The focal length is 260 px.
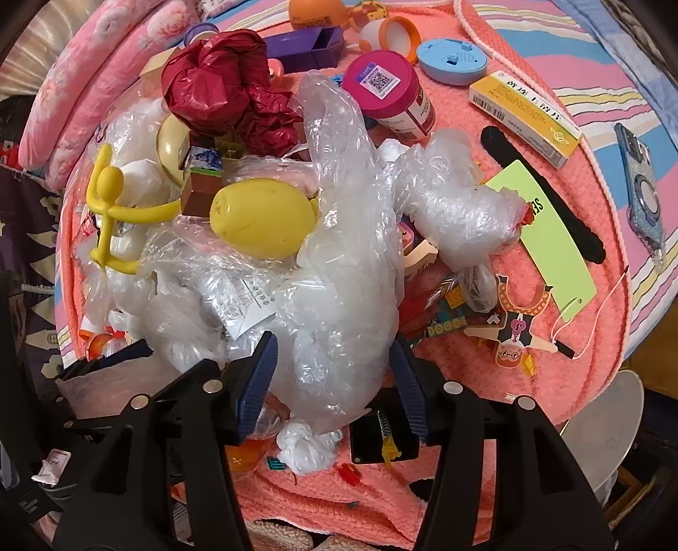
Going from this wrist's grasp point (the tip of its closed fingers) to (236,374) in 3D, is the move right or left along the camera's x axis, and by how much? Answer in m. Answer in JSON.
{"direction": "left", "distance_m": 0.037}

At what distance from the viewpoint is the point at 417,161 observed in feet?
0.46

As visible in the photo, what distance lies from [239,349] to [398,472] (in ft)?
0.64

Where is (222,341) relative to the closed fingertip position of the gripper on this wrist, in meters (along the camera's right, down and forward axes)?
(-0.065, 0.002, 0.008)

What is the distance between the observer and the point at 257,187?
0.12 m

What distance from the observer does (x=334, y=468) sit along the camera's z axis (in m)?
0.20

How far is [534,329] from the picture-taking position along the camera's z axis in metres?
0.16

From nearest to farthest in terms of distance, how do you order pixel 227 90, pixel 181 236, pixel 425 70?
pixel 227 90
pixel 181 236
pixel 425 70

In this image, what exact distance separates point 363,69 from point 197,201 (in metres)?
0.15

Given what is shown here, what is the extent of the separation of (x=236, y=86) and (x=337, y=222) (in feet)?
0.38

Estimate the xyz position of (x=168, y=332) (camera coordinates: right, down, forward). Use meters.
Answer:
(-0.101, 0.034, 0.133)

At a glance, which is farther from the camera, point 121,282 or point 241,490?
point 241,490

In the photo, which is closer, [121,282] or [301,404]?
[301,404]

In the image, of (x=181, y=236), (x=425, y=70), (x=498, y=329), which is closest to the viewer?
(x=181, y=236)

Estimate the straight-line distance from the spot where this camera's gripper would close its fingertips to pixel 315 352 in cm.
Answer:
1.3

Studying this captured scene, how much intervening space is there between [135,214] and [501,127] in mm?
333

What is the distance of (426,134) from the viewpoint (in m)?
0.22

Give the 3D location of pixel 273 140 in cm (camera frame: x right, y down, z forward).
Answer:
(-4.3, -9.4, 16.3)

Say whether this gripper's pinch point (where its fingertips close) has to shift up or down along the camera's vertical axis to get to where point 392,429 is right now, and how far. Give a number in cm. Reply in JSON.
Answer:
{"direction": "down", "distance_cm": 7.5}

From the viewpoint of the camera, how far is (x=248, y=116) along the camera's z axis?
5.96 inches

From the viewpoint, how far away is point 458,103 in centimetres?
21.5

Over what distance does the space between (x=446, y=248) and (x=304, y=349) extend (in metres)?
0.10

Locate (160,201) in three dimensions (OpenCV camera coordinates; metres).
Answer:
(-0.129, -0.055, 0.158)

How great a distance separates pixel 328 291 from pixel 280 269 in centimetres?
3.8

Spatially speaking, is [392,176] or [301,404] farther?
[392,176]

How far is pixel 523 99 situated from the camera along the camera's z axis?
0.569ft

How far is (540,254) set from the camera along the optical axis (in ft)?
0.53
